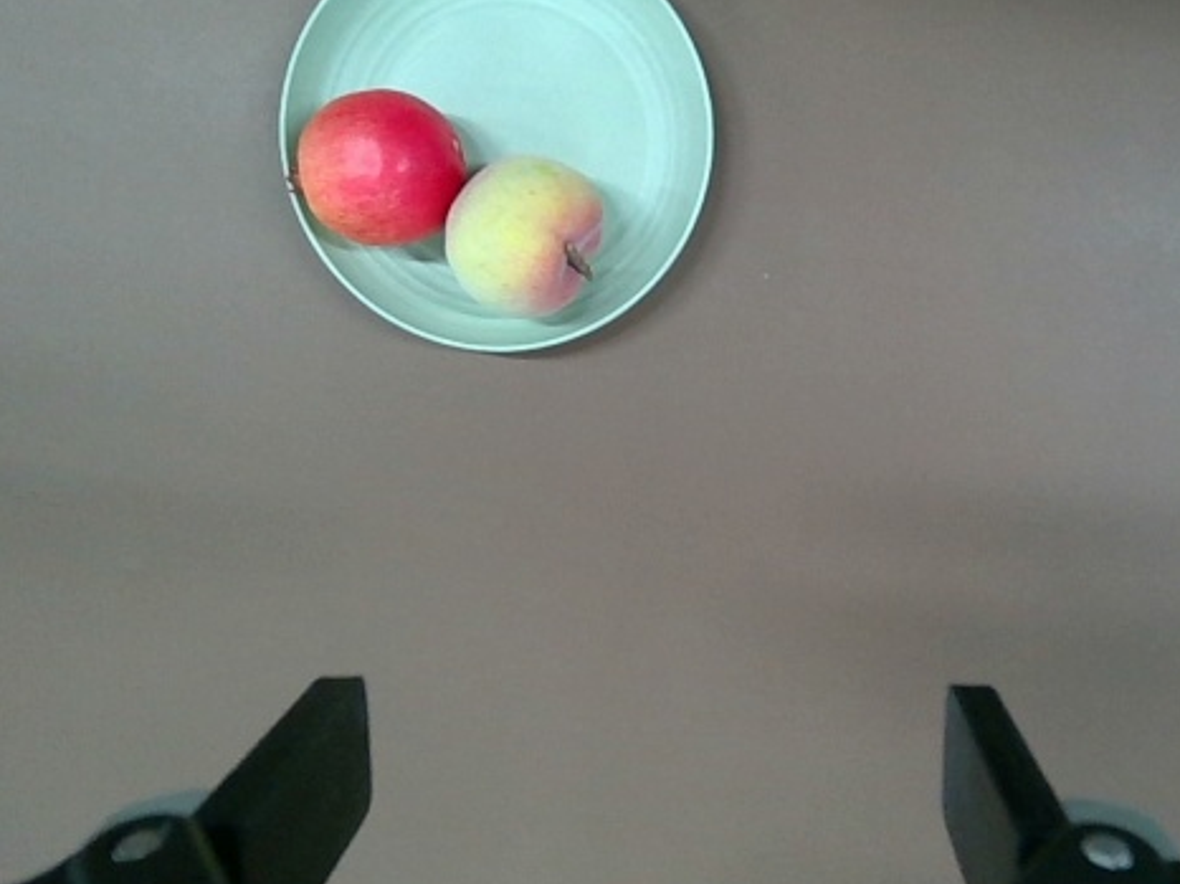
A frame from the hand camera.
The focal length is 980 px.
- the red fruit width across (inches): 2.9
- straight-line distance the green plate @ (548, 18) to the red fruit @ (381, 168) (inches): 5.1
